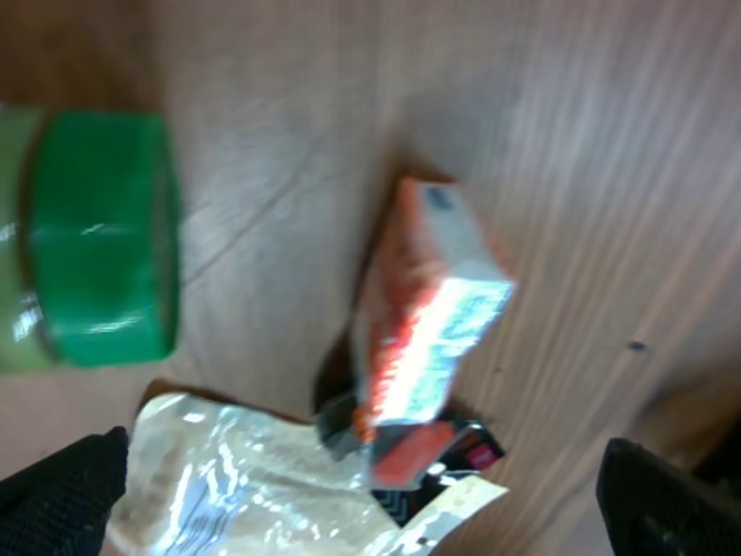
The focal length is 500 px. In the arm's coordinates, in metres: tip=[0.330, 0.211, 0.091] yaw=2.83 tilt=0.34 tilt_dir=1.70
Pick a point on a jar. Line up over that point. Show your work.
Jar: pixel (25, 193)
Where the gripper would land: (313, 176)
Offset right in the image ≈ -0.060 m
Offset up in the image ≈ 0.035 m (as if seen from straight overhead; perspective puts the point's pixel below the landing spot)
Image right, in the arm's axes = (cos(yaw), sin(yaw)) = (cos(2.83), sin(2.83)) = (-0.952, 0.307)
Image up, in the arm's axes = (-sin(yaw), cos(yaw)) = (-0.307, -0.952)
Move = offset right × image right + offset up × image up = -0.060 × (-0.952, 0.307) + 0.035 × (-0.307, -0.952) = (0.046, -0.052) m
Goal = tip + move = (0.330, 0.211) + (0.046, -0.052) = (0.376, 0.159) m
Length of the move = √(0.046² + (-0.052)²) = 0.069 m
Lined up before moving (within 0.02 m)? 0.069 ≥ 0.02, so no
